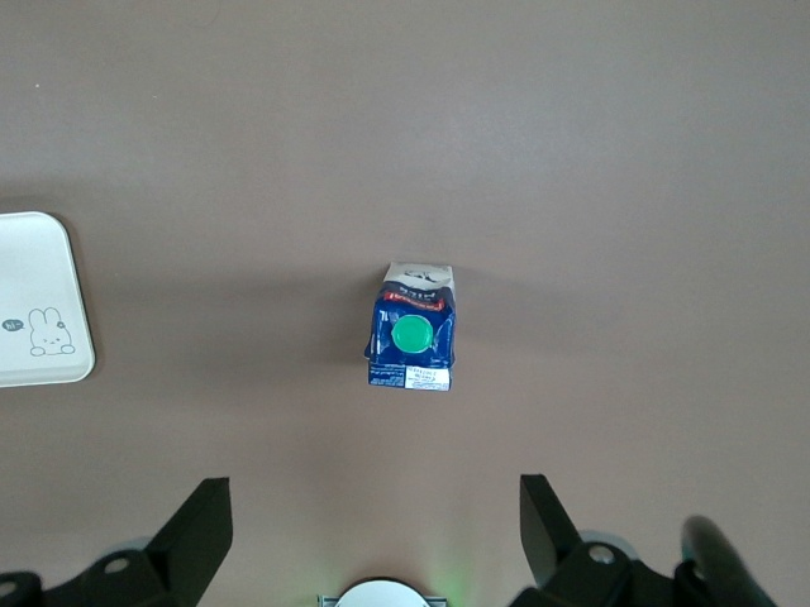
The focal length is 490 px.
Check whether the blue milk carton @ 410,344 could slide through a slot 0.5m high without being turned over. yes
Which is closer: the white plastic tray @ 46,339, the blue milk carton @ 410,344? the blue milk carton
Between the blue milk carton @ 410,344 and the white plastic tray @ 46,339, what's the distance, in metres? 0.522m
